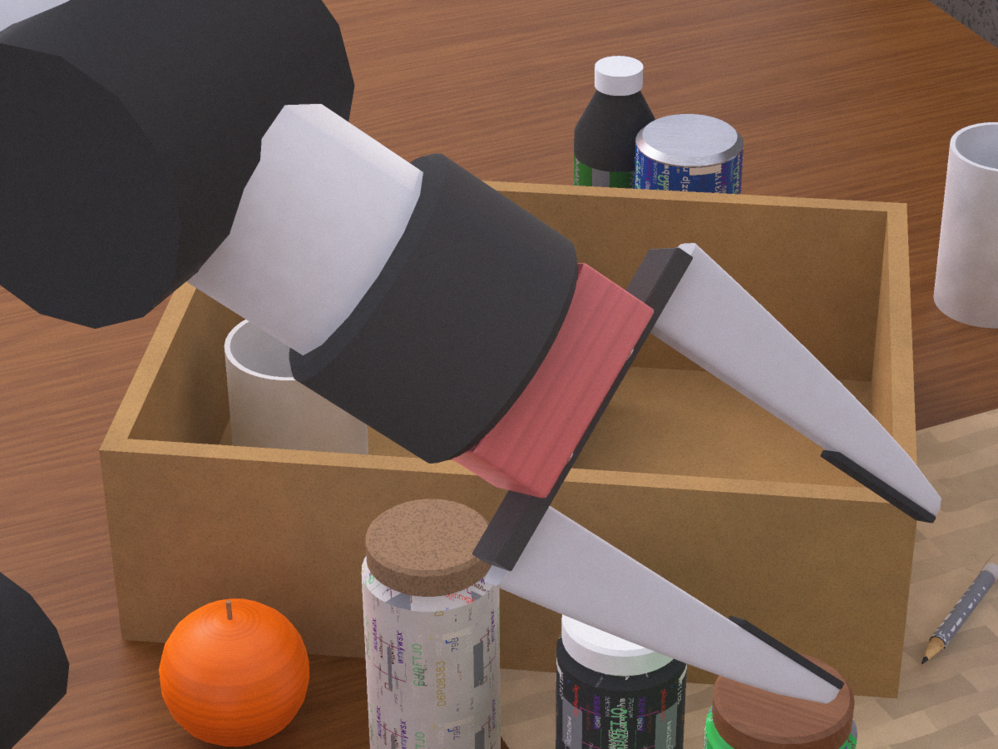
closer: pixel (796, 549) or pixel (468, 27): pixel (796, 549)
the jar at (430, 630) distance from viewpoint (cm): 106.8
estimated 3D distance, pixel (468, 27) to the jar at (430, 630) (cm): 89.1
